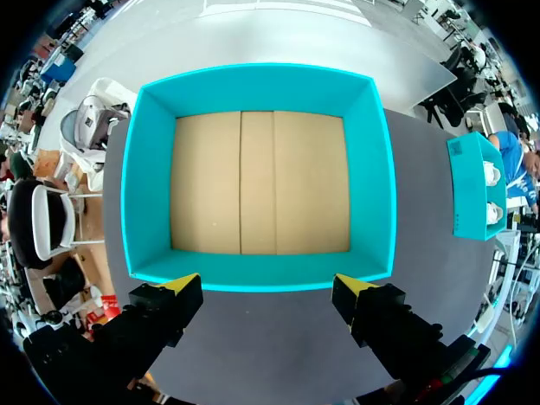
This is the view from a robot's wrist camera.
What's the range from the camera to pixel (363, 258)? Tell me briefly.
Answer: About 274mm.
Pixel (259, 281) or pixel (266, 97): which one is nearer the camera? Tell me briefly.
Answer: Pixel (259, 281) is closer to the camera.
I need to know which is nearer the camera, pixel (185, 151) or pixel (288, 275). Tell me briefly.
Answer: Should be pixel (288, 275).
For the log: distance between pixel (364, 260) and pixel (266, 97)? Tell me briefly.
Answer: 324mm
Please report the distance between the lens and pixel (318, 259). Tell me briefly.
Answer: Pixel (318, 259) sits about 296mm away.
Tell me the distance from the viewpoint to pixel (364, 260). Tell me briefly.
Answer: The depth is 258mm.
